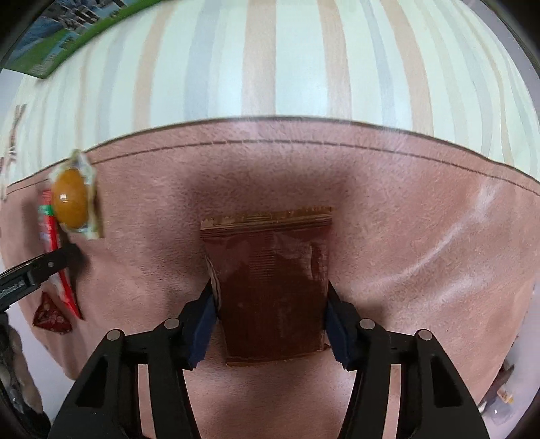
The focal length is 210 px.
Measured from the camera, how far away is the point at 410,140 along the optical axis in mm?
89

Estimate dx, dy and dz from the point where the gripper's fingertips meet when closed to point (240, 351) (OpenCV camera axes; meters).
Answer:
(-0.018, 0.035, -0.024)

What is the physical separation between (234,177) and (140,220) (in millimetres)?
64

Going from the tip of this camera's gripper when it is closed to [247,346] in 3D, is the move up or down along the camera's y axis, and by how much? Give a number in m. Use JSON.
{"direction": "down", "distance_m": 0.031}

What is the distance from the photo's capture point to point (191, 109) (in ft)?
0.296

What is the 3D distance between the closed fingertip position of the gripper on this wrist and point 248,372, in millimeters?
75

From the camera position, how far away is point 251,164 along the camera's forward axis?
98mm

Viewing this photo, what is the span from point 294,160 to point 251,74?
0.052 meters

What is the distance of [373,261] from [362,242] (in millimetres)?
14

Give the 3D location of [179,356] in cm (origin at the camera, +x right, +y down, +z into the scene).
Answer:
(-3.3, 4.7, 6.1)

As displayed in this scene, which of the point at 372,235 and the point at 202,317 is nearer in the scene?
the point at 202,317

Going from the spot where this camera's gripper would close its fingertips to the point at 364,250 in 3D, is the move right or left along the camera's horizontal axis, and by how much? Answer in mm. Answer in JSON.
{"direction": "right", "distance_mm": 52}

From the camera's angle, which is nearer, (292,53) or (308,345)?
(292,53)

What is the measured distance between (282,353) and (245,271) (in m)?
0.057

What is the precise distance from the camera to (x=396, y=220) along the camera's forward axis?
0.334 feet

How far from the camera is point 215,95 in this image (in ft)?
0.288

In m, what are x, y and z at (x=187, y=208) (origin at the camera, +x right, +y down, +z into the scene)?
(-0.044, -0.011, 0.105)

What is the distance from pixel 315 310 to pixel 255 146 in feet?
0.291

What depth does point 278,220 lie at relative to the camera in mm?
92

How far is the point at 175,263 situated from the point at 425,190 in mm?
154

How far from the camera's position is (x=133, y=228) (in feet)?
0.356

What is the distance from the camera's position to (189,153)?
98 millimetres

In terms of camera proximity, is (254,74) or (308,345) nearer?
(254,74)

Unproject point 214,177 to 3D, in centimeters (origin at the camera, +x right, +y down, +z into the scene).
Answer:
(-2.8, -2.6, 10.0)

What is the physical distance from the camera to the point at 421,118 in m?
0.084
